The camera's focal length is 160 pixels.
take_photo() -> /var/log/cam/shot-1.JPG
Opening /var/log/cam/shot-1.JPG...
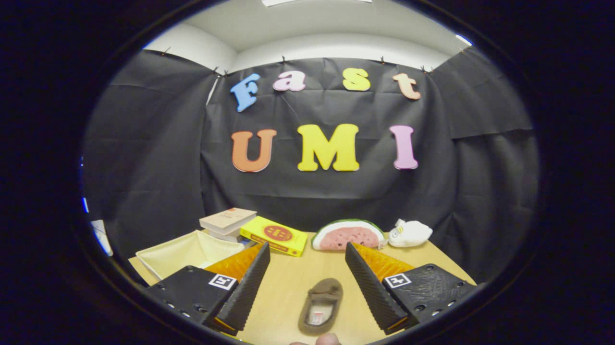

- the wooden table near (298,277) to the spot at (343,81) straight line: 124.9 cm.
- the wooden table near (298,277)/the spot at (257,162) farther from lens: The spot at (257,162).
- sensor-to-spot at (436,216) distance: 75.4 cm.
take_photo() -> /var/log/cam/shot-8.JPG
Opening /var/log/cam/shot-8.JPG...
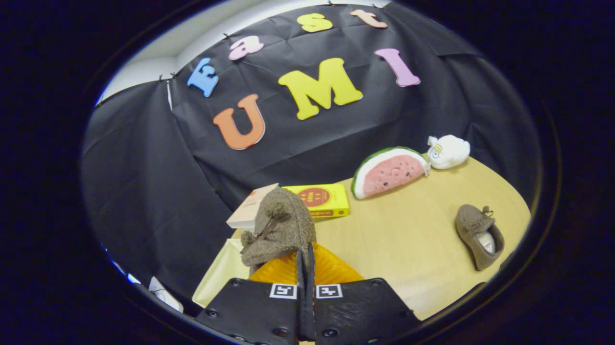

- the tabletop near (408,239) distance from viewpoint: 29.8 cm.
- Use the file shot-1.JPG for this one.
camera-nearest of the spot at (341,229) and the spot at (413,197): The spot at (341,229).
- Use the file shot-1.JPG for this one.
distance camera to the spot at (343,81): 86.6 cm.
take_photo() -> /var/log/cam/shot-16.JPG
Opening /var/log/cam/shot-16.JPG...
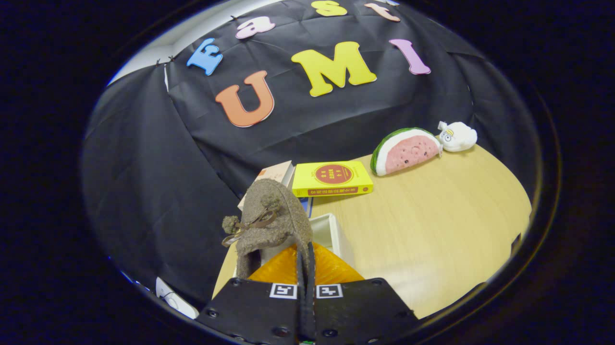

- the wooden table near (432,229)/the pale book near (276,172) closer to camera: The wooden table.
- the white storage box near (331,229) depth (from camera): 24.3 cm.
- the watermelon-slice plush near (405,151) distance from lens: 46.6 cm.
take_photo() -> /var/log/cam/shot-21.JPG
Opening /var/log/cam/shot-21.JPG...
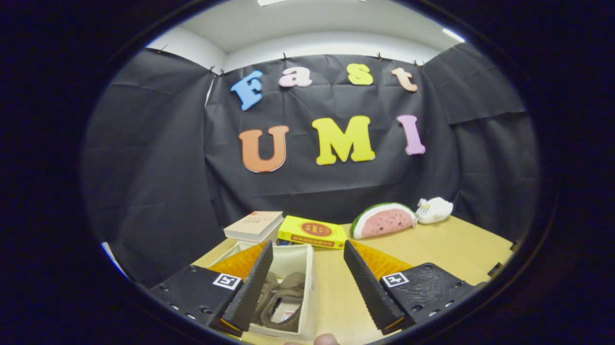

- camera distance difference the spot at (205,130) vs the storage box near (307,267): 65.1 cm.
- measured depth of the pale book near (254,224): 56.4 cm.
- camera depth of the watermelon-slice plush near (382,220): 55.3 cm.
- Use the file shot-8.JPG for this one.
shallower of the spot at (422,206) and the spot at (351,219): The spot at (422,206).
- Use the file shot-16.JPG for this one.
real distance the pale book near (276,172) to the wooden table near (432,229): 61.0 cm.
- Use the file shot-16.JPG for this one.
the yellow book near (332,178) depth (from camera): 51.3 cm.
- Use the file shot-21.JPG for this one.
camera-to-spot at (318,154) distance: 91.0 cm.
